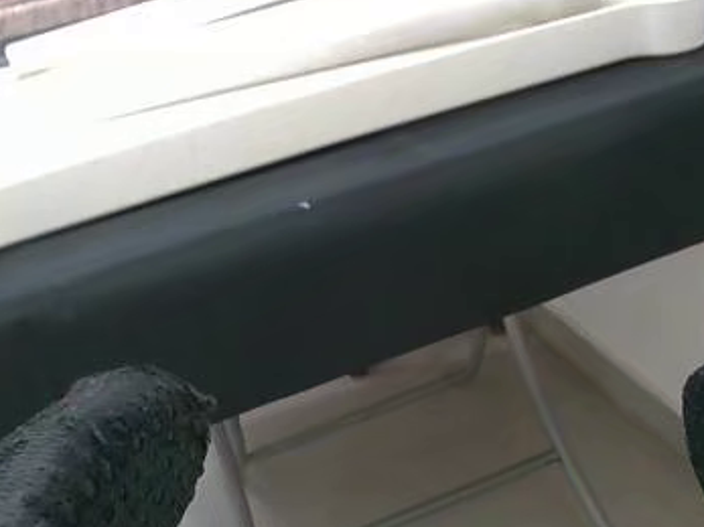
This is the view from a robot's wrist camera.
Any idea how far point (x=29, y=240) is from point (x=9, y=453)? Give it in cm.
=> about 39.6 cm
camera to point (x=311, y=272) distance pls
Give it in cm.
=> about 41.5 cm
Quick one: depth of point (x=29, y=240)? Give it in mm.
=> about 444 mm
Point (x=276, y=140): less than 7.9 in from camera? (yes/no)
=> no
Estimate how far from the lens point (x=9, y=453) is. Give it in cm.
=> about 7.4 cm
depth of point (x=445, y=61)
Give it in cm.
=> about 47.7 cm
